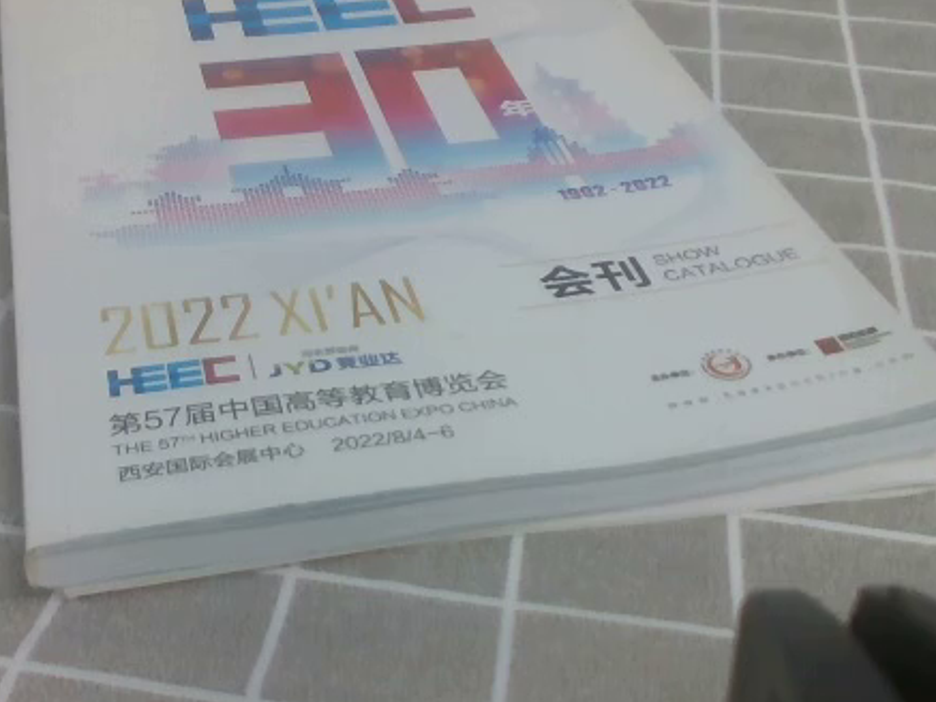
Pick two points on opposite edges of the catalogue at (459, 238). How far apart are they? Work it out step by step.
Actual span ≈ 21.2 cm
Edges: (14, 283), (798, 205)
Span in pixels = √((798 - 14)² + (283 - 205)²) = 788 px
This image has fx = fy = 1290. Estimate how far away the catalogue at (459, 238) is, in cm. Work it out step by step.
Distance = focal length · actual span / span in pixels = 1290 · 21.2 / 788 = 34.7 cm
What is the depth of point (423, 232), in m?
0.349
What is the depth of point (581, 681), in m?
0.262
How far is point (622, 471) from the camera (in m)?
0.285
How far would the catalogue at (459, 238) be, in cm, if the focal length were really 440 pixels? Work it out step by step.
Distance = focal length · actual span / span in pixels = 440 · 21.2 / 788 = 11.8 cm
